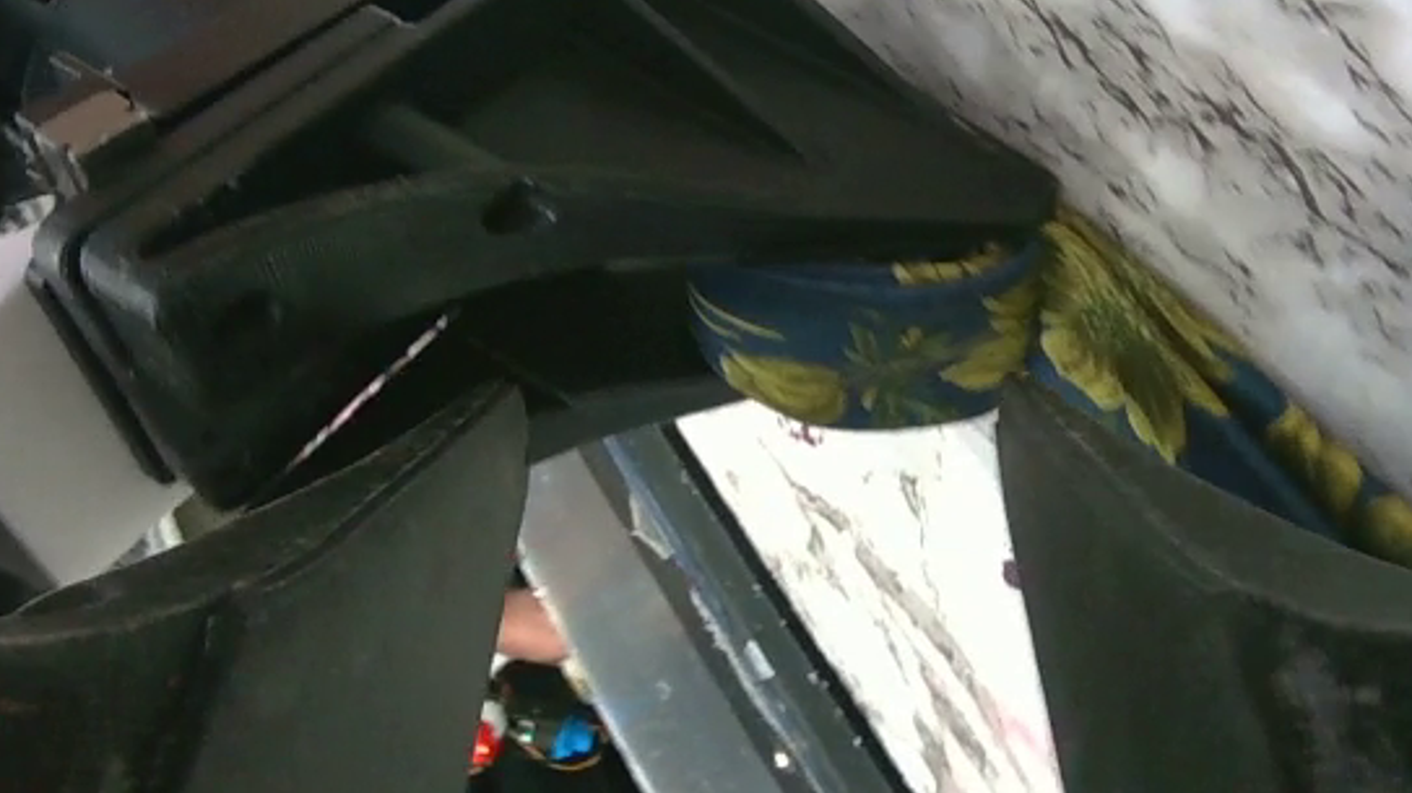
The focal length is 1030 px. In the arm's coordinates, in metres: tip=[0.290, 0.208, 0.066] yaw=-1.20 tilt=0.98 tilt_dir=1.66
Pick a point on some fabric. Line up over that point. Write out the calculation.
Fabric: pixel (838, 347)
Spot straight below the gripper: (828, 364)
Offset right in the image ≈ 0.000 m
Offset up in the image ≈ 0.002 m
Image right, in the arm's axes = (cos(yaw), sin(yaw)) = (cos(-1.20), sin(-1.20)) = (0.362, -0.932)
Image up, in the arm's axes = (-sin(yaw), cos(yaw)) = (0.932, 0.362)
Move = offset right * image right + offset up * image up = 0.000 * (0.362, -0.932) + 0.002 * (0.932, 0.362) = (0.002, 0.001) m
Target = tip + move = (0.290, 0.208) + (0.002, 0.001) = (0.292, 0.209) m
Distance to move = sqrt(0.002^2 + 0.001^2) = 0.002 m
Lined up before moving (within 0.02 m)? 0.002 < 0.02, so yes
